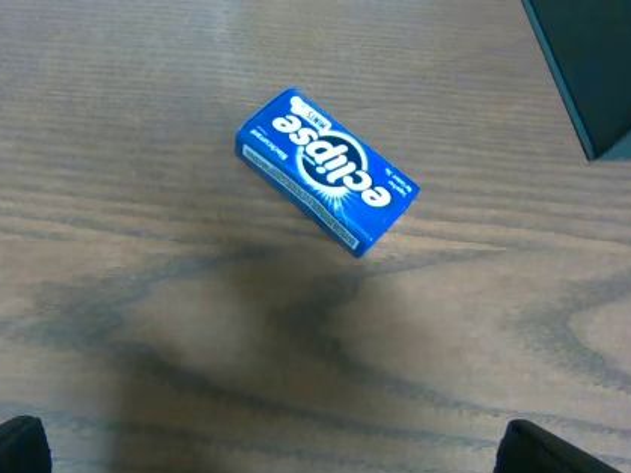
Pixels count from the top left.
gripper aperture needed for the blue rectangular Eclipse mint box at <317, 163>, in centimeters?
3.9

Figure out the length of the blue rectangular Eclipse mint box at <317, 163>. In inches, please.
3.0

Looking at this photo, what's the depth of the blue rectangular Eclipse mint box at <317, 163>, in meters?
0.210

